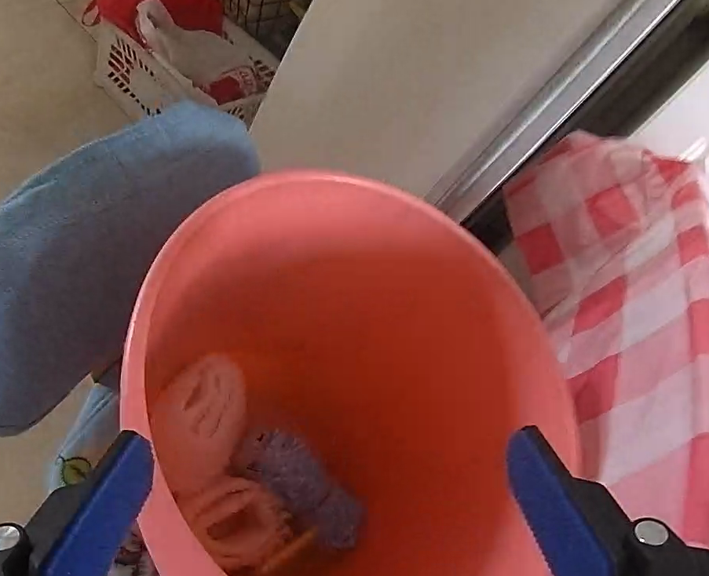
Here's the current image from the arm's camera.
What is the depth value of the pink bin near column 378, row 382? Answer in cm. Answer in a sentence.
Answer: From the viewpoint of this photo, the pink bin near column 378, row 382 is 32.0 cm away.
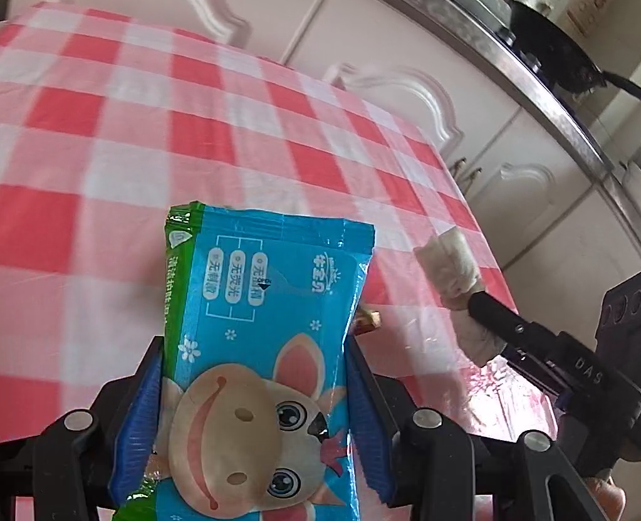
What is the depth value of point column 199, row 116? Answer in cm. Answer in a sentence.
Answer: From the viewpoint of this photo, point column 199, row 116 is 29.9 cm away.
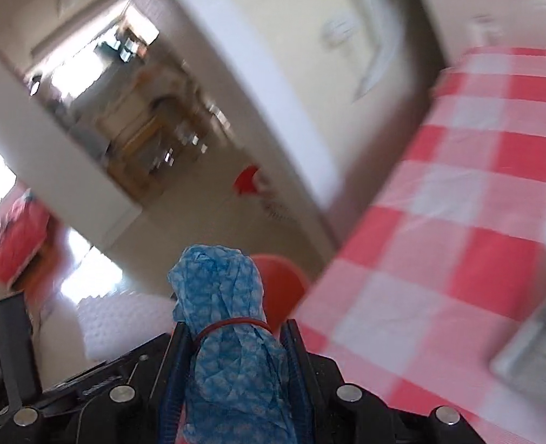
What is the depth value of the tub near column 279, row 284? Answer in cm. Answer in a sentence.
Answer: From the viewpoint of this photo, the tub near column 279, row 284 is 42.2 cm away.
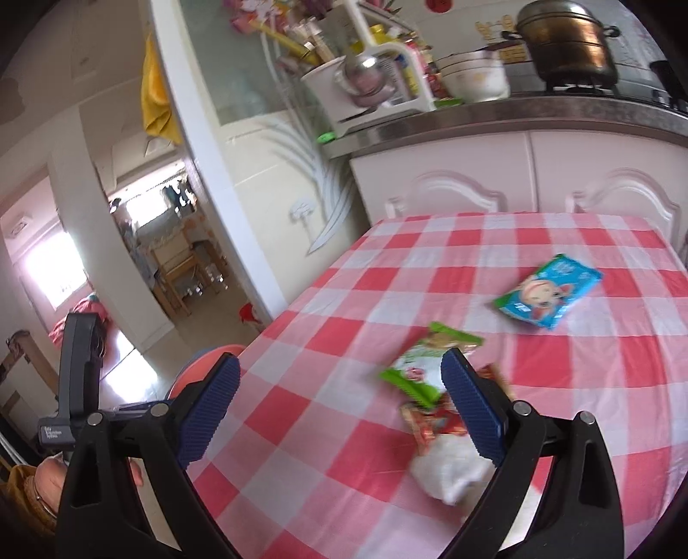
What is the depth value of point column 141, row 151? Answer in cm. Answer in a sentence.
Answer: From the viewpoint of this photo, point column 141, row 151 is 339.3 cm away.
